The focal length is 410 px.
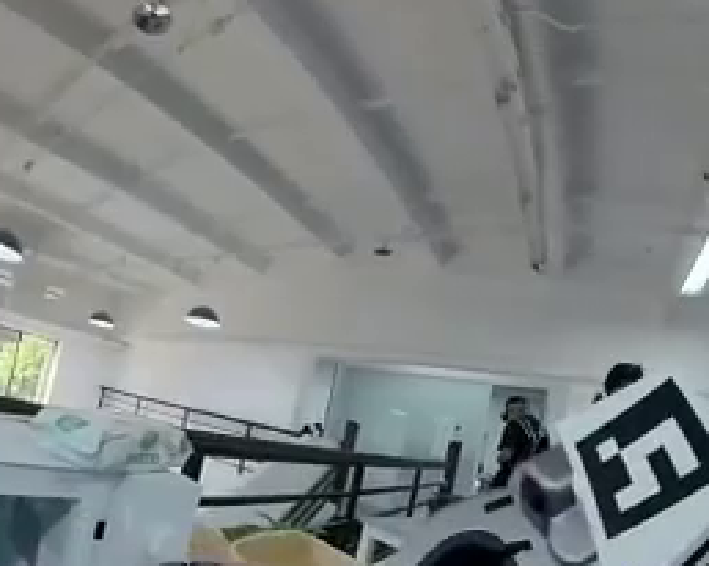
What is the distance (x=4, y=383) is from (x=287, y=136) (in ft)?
15.972

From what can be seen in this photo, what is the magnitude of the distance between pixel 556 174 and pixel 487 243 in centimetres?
190.2

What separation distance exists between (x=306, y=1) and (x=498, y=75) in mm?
1313

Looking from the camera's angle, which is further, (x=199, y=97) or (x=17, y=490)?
(x=199, y=97)

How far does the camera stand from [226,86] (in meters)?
3.436

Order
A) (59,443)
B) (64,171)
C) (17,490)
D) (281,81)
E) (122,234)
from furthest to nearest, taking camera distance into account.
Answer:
(122,234) > (64,171) > (281,81) > (59,443) > (17,490)

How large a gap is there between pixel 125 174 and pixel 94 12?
2.219m

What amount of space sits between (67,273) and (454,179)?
537.8cm

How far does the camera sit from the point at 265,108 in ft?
12.179

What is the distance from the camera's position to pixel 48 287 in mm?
5024

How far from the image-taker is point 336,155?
169.18 inches

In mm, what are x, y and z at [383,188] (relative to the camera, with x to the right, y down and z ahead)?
(327, -1018, 4750)

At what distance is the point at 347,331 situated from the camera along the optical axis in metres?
5.914

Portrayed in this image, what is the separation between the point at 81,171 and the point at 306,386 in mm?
4118

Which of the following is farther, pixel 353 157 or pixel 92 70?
pixel 353 157

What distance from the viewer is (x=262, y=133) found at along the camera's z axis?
159.16 inches

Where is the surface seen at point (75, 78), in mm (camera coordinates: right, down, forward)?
(-2208, -1915, 2960)

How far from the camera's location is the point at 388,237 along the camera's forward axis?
5720 mm

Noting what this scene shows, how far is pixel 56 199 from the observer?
4.551 metres

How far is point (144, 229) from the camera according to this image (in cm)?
553.8

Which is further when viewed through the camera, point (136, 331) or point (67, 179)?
point (136, 331)

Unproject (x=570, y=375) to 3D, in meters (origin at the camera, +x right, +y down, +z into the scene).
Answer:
(2.502, 0.948, 4.871)

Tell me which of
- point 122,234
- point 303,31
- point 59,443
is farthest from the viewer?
point 122,234
